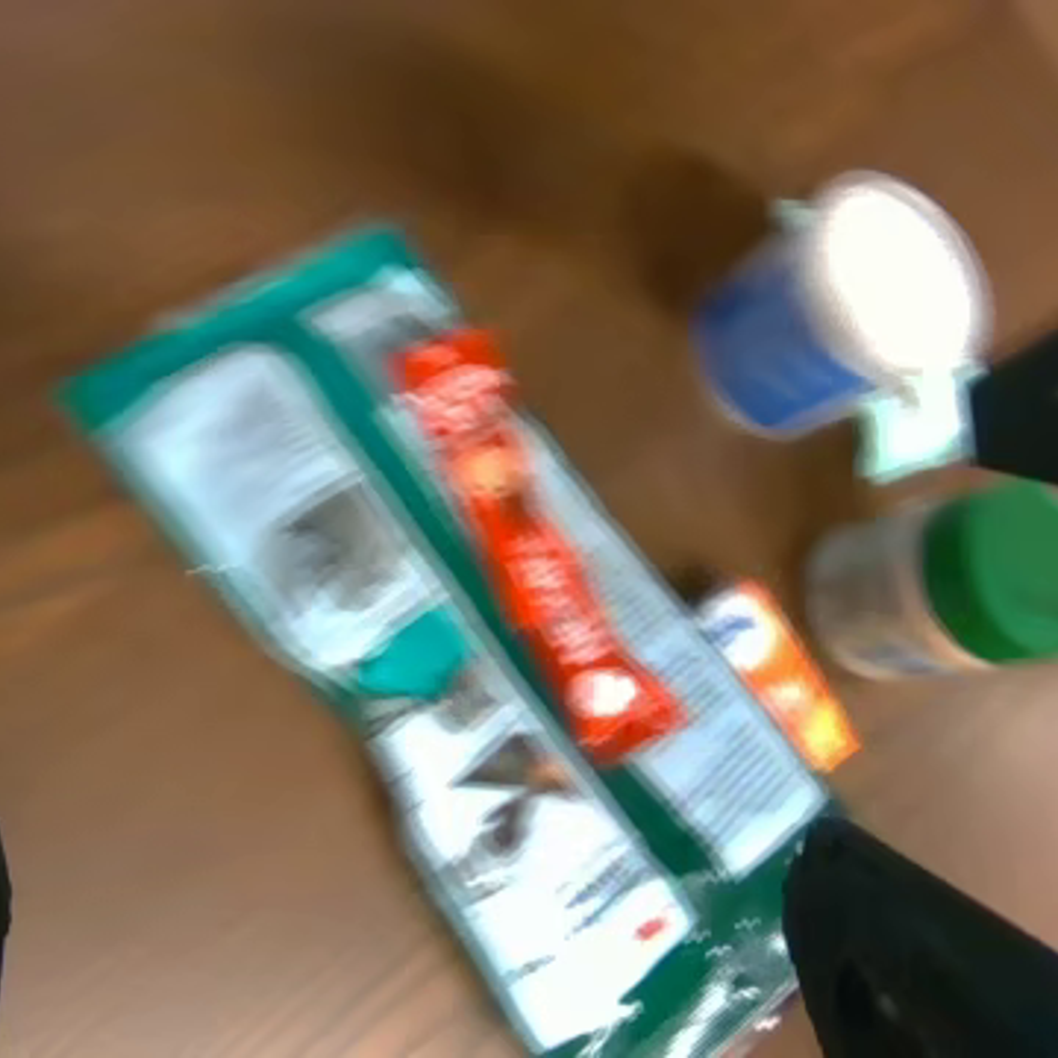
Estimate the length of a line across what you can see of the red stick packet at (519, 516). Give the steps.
Actual span ≈ 15.4 cm
Edges: (429, 341), (637, 746)
Span in pixels = √((637 - 429)² + (746 - 341)²) = 455 px
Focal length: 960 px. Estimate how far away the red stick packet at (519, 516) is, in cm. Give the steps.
Depth = focal length × actual span / span in pixels = 960 × 15.4 / 455 = 32.5 cm
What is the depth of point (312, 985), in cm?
29.2
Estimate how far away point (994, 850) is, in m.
0.408
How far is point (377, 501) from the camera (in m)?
0.310
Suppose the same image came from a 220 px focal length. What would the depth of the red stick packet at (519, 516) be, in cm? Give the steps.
Depth = focal length × actual span / span in pixels = 220 × 15.4 / 455 = 7.4 cm
